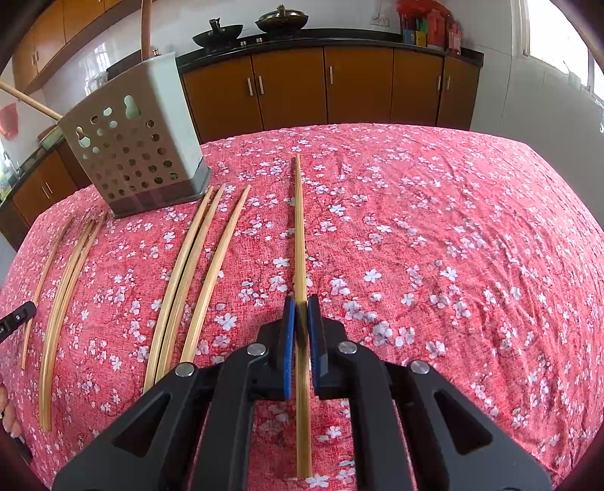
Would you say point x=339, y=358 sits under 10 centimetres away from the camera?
yes
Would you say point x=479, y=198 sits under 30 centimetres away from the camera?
yes
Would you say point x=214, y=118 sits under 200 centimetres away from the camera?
yes
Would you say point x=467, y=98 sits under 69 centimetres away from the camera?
no
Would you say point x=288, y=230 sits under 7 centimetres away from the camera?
no
